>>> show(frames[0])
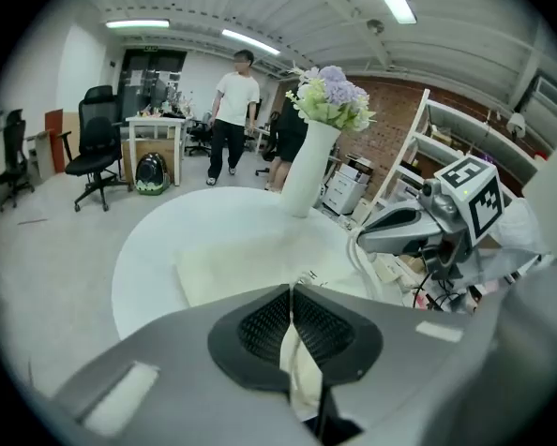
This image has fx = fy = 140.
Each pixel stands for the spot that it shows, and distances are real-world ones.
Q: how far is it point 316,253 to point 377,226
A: ~0.119 m
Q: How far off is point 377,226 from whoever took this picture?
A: ~0.173 m
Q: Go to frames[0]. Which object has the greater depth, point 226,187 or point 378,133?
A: point 378,133
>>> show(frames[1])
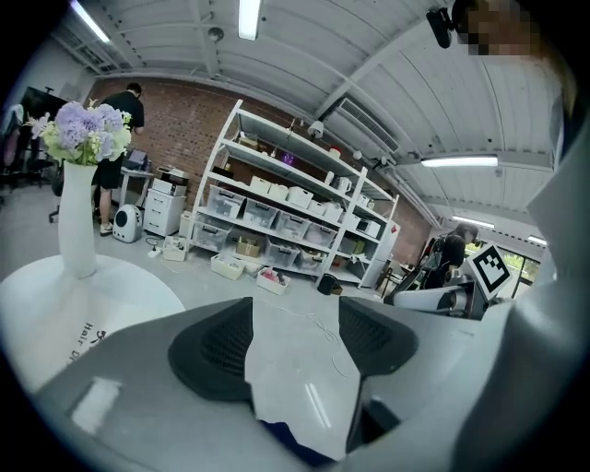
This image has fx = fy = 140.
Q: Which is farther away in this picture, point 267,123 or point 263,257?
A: point 263,257
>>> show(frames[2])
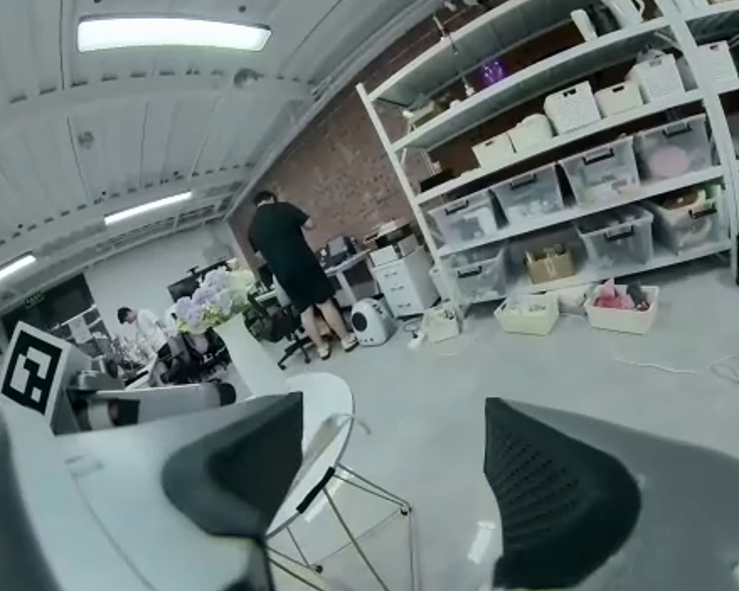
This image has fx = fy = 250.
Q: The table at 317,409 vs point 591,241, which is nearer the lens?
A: the table at 317,409
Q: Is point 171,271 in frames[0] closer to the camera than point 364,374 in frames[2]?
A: yes
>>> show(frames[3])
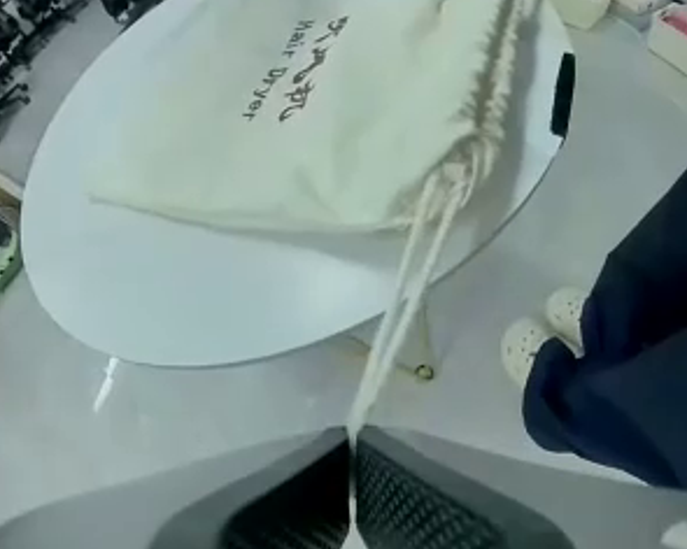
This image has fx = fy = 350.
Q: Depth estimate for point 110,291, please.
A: ~0.175 m
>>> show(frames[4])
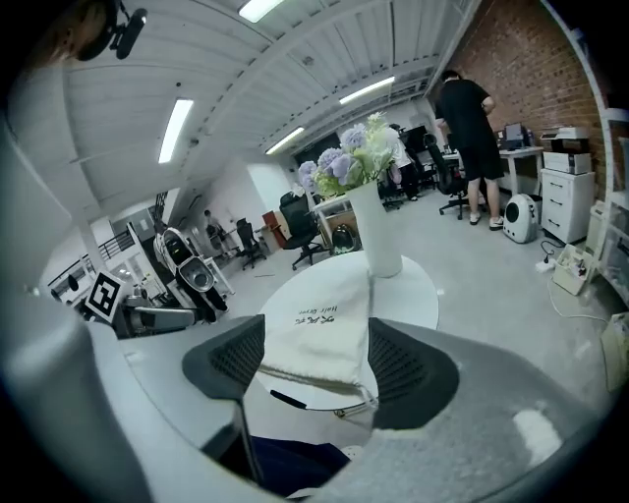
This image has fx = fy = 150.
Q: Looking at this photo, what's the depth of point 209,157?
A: ~2.783 m
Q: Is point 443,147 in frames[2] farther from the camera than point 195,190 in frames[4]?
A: no
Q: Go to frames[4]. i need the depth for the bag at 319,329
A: ~0.268 m
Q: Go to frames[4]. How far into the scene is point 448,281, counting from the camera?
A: ~0.865 m
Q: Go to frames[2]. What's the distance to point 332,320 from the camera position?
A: ~2.282 m
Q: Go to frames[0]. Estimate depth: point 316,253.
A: ~0.255 m
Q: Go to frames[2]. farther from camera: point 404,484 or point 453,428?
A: point 453,428
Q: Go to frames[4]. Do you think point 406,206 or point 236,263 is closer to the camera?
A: point 406,206
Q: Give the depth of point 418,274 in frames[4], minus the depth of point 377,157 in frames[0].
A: -1.478 m
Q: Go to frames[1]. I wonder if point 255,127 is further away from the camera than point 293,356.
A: yes
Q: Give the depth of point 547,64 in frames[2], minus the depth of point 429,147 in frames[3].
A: 0.684 m
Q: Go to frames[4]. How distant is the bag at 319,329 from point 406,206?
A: ~3.279 m
